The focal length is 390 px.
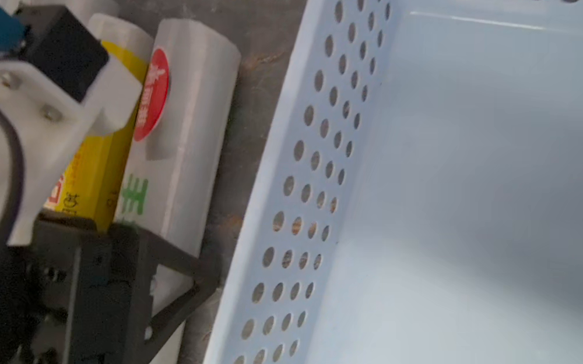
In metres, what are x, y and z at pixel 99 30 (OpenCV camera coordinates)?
(-0.119, -0.088, 0.291)

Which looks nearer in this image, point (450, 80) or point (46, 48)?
point (46, 48)

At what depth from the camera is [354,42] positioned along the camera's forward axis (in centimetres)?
18.7

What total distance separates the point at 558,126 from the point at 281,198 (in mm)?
144

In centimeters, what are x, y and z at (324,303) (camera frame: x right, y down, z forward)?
(2.0, 6.5, 21.9)

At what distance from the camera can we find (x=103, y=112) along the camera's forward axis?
190 mm

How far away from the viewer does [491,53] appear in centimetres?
20.5

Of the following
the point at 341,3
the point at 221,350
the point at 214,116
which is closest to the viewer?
the point at 221,350

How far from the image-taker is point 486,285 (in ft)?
0.597

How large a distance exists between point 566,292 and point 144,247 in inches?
7.65

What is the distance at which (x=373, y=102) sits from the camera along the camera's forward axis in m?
0.221

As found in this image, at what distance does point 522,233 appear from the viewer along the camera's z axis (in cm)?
17.9

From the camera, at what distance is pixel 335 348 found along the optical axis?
0.211 metres

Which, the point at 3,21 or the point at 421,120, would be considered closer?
the point at 3,21

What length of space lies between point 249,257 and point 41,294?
79 mm

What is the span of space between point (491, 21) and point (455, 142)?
0.064m

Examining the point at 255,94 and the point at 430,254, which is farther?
the point at 255,94

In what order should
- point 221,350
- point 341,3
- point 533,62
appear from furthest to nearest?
point 533,62 → point 341,3 → point 221,350

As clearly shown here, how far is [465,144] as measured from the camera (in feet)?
0.661

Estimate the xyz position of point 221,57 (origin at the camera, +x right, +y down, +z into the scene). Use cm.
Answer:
(-3.9, -6.8, 25.7)

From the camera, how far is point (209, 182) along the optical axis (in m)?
0.254

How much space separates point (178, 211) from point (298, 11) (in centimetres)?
14.1

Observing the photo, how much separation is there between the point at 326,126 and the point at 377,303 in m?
0.093
